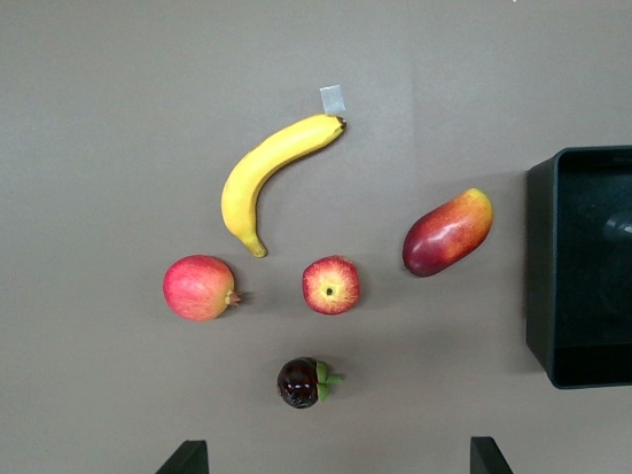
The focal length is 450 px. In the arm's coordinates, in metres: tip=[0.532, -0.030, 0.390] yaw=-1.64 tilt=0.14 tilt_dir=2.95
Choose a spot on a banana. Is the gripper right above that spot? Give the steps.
Banana: pixel (310, 134)
Going straight down, the gripper lands at: (367, 259)
Gap right in the picture ≈ -0.059 m
Gap up in the picture ≈ 0.146 m
Picture right, in the arm's axes = (cos(yaw), sin(yaw)) = (cos(-1.64), sin(-1.64)) = (-0.069, -0.998)
Picture up, in the arm's axes = (-sin(yaw), cos(yaw)) = (0.998, -0.069)
Move = gap right × picture right + gap up × picture up = -0.059 × (-0.069, -0.998) + 0.146 × (0.998, -0.069) = (0.150, 0.049) m
Target = tip + move = (0.532, -0.030) + (0.150, 0.049) = (0.682, 0.019) m
Length of the move = √(0.150² + 0.049²) = 0.158 m
Lined up (within 0.02 m)? 0.158 ≥ 0.02, so no
